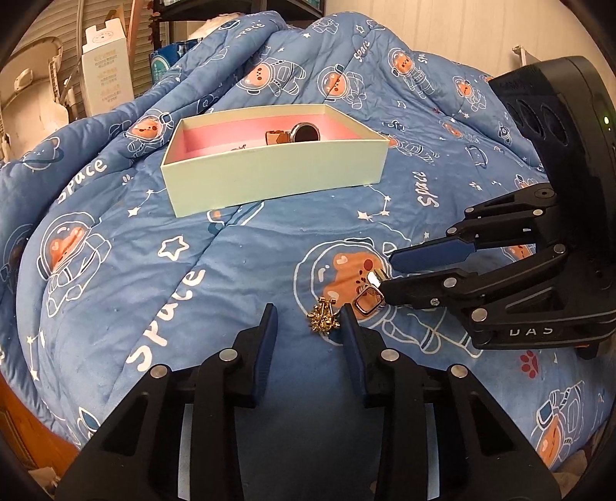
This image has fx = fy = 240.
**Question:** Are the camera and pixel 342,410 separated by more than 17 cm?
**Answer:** No

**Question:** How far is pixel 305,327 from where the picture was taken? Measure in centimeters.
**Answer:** About 11.6 cm

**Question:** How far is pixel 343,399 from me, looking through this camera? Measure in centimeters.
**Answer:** About 8.8 cm

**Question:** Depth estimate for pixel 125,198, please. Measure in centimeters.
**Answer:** About 17.8 cm

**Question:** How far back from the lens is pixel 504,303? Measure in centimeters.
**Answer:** About 6.8 cm

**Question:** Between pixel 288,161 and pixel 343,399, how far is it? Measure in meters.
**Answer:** About 0.165 m

